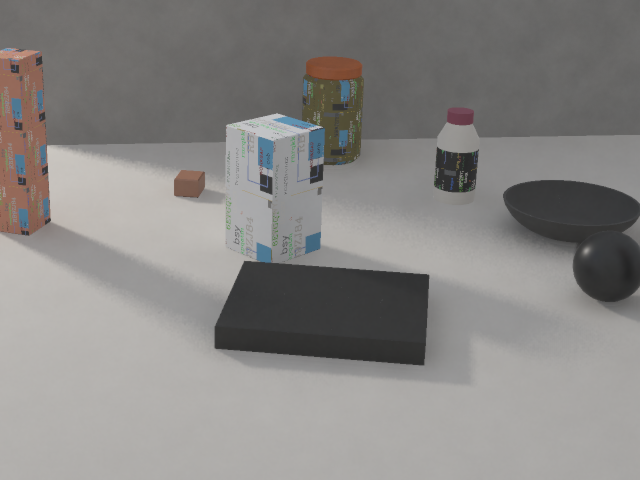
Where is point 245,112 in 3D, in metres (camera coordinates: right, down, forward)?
(-0.101, -0.173, 1.566)

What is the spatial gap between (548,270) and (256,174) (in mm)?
306

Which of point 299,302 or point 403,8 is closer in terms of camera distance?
point 299,302

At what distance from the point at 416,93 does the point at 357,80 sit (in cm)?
20.3

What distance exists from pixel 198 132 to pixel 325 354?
679 millimetres

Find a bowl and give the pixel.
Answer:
(570, 208)

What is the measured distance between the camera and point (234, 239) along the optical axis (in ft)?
3.812

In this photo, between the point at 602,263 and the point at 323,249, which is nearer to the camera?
the point at 602,263

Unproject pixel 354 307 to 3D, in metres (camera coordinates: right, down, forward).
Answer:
(0.030, 0.058, 0.997)

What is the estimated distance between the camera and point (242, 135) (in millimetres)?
1115

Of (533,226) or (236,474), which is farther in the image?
(533,226)

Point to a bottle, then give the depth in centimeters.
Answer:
(456,159), 130.1 centimeters

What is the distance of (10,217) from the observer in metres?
1.183

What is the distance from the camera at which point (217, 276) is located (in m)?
1.104

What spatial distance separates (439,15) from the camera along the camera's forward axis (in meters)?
1.564

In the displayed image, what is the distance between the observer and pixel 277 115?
1167 millimetres

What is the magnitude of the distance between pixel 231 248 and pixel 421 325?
274mm

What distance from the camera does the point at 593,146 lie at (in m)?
1.562

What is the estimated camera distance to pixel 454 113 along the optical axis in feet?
4.242
